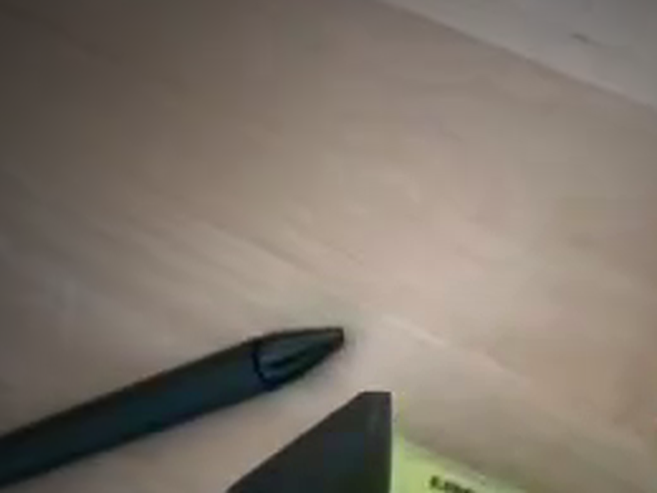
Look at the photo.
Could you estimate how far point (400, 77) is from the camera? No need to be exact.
Roughly 14cm.

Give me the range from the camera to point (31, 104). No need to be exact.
Roughly 16cm.

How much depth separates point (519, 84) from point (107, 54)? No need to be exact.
Roughly 3cm.

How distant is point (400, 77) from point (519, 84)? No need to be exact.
Roughly 2cm.

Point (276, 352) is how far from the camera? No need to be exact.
Roughly 14cm.

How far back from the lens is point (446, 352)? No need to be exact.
Roughly 13cm.

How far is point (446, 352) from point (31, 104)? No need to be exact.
Roughly 9cm.

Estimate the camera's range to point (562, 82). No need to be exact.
Roughly 13cm.

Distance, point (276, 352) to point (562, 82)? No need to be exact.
Roughly 6cm.

